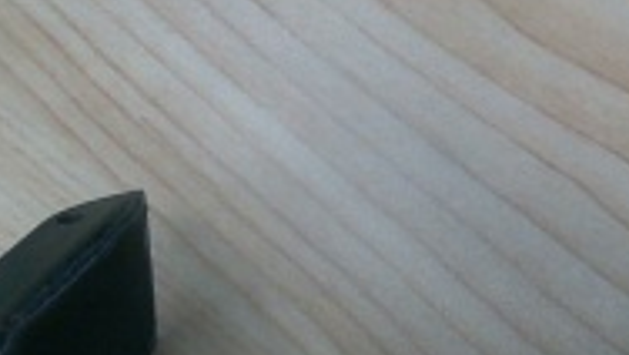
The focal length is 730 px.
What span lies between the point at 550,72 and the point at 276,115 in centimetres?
5.6

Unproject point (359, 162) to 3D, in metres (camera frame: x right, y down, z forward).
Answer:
(0.009, -0.003, 0.142)

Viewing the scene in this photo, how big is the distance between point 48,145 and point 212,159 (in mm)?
34

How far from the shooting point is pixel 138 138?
0.491 feet

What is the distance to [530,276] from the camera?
0.130 m

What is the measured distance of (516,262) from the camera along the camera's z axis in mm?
131

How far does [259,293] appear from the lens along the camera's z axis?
0.440ft

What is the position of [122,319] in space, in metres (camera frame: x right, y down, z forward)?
(-0.023, 0.017, 0.090)

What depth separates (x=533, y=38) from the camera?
14.9 centimetres

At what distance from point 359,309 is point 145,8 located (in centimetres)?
8.1

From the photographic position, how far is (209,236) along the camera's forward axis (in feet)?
0.459

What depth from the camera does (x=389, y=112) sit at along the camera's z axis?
0.477 ft

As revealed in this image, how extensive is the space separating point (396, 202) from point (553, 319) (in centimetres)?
3.6

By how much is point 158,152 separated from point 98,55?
0.028 m

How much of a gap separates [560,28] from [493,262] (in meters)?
0.053

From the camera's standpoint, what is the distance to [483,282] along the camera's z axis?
0.130 meters

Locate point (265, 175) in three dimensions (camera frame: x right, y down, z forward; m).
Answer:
(-0.009, 0.000, 0.143)

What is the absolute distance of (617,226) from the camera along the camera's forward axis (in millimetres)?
131
